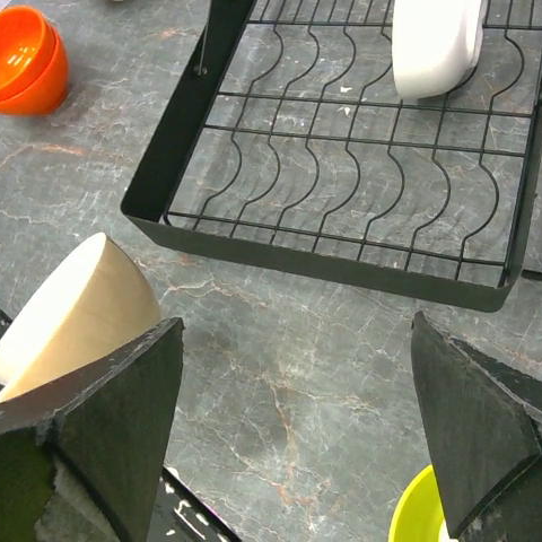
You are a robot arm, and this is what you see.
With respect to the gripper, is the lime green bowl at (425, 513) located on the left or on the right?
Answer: right
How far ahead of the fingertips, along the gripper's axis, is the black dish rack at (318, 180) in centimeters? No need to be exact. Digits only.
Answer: 25
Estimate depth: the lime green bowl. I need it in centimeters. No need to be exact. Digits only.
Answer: 28
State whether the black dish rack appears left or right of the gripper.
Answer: right
